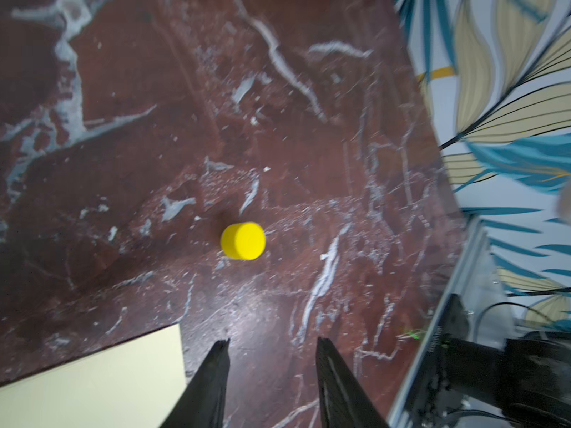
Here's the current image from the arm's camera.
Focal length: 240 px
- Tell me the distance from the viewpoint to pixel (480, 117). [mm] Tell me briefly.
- In camera coordinates, pixel (480, 117) has a depth of 460 mm.
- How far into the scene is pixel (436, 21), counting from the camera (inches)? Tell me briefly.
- The estimated depth of pixel (436, 21) from the camera is 17.1 in.
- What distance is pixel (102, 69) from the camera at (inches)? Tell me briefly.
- The estimated depth of pixel (102, 69) from the camera is 5.7 in.
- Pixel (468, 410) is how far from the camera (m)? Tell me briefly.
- The camera sees pixel (468, 410) at a depth of 0.340 m.
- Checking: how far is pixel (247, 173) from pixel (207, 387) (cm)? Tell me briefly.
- A straight line from pixel (247, 173) to pixel (207, 387) would be 15.6 cm long.
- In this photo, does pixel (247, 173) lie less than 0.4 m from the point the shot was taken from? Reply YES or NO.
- YES
